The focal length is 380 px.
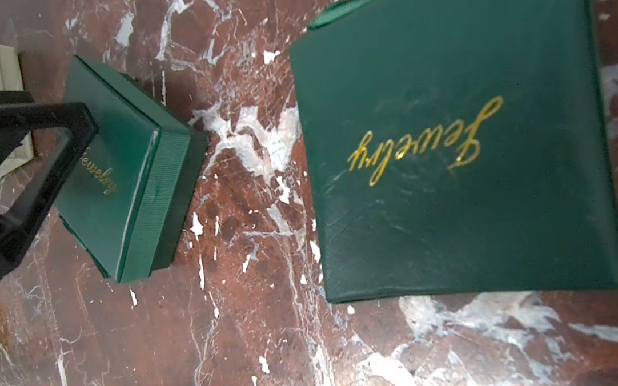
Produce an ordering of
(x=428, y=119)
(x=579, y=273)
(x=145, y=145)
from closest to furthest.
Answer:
(x=579, y=273) < (x=428, y=119) < (x=145, y=145)

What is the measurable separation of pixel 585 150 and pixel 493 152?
20 mm

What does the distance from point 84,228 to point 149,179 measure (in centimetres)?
6.3

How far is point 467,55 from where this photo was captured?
10.3cm

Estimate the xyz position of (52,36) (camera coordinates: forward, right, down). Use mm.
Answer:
(311, -188, -104)

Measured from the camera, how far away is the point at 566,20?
0.091m

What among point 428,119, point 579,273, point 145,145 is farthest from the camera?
point 145,145

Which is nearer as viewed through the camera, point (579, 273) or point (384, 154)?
point (579, 273)

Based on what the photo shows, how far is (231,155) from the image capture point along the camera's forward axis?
8.15 inches

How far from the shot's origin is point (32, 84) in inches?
13.13

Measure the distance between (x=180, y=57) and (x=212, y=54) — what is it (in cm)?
2.6

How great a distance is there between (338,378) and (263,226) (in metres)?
0.078

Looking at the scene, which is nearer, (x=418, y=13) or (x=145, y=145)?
(x=418, y=13)

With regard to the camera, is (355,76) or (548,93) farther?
(355,76)

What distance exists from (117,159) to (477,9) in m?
0.176

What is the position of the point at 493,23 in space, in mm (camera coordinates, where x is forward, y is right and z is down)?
(100, 46, -38)

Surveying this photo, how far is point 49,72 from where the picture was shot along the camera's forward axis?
0.317 m

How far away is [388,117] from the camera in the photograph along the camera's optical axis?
0.380 ft

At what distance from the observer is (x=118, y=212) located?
20.7 cm

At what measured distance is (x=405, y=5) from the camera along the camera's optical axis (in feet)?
0.369

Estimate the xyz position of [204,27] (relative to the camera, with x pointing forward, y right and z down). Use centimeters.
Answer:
(21.7, -5.4, -7.8)

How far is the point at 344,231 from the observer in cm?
12.4

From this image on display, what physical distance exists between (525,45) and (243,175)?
13.9 centimetres
